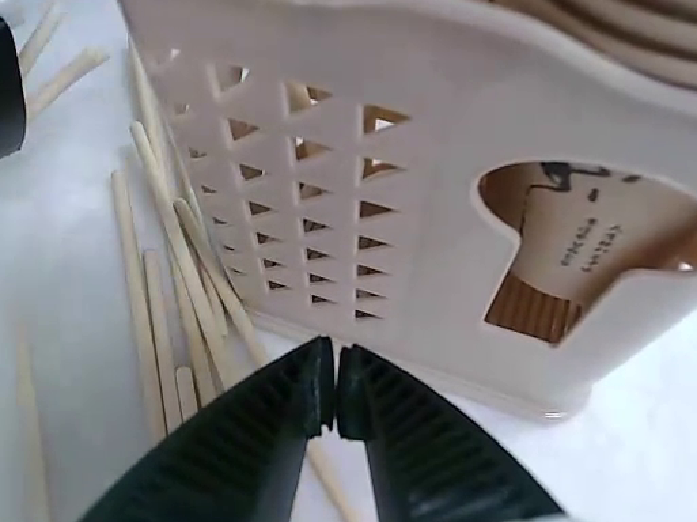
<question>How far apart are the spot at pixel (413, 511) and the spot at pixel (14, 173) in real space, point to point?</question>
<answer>Roughly 26.8 centimeters</answer>
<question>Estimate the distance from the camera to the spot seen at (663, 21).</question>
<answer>Roughly 9.5 centimeters</answer>
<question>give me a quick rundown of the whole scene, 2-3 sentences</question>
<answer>A pale plastic basket with rows of triangular holes and a cut-out handle sits on a white surface, with brown and cream items inside. Thin wooden sticks lie loosely beside it on the left. Black ribbed gripper fingers come in from the bottom, and part of a dark object shows at the left edge.</answer>
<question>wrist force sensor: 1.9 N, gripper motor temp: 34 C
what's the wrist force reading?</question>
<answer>1.9 N</answer>
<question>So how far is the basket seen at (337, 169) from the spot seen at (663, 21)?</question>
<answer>Roughly 6.9 centimeters</answer>
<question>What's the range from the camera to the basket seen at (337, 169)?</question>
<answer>Roughly 13.8 centimeters</answer>
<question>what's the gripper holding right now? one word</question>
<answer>Nothing</answer>
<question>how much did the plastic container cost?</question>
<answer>Can't tell its price from a photo.</answer>
